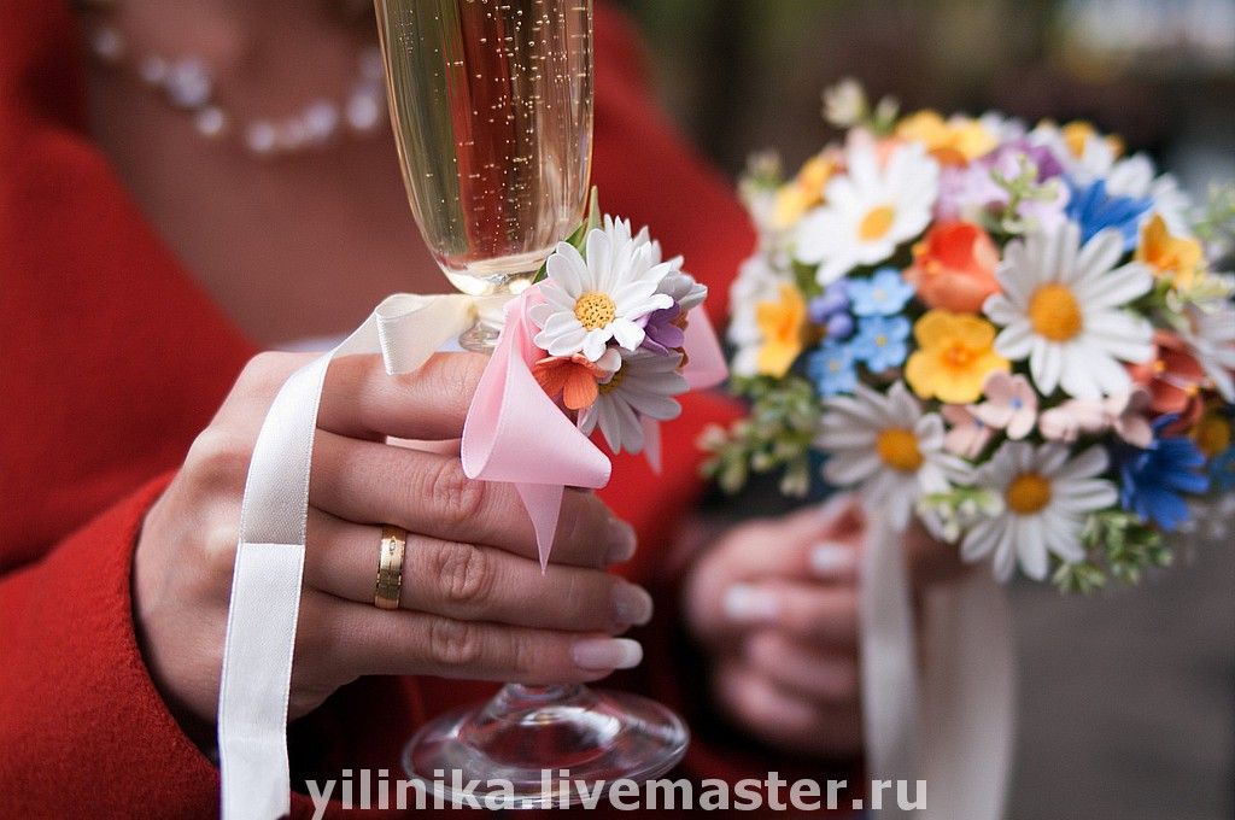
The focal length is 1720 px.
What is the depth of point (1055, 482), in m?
0.434
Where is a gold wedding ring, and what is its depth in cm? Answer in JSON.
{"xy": [391, 567], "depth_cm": 36.5}
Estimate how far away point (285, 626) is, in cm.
35.2
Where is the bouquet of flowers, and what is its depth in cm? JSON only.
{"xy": [614, 329], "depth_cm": 34.5}
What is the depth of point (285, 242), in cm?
56.7
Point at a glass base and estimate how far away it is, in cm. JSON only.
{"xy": [546, 744], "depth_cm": 40.1}
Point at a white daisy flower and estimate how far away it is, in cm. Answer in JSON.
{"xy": [1071, 311], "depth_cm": 42.7}
